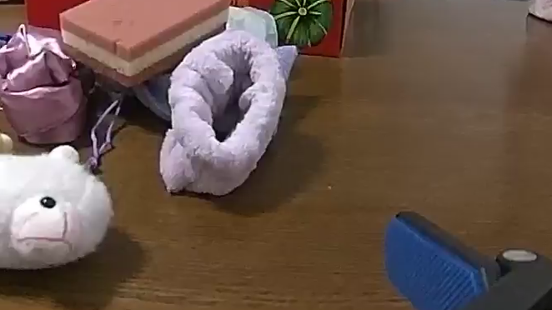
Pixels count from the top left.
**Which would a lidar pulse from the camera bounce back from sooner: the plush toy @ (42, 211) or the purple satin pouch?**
the plush toy

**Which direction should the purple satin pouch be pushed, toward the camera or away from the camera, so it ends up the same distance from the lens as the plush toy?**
toward the camera

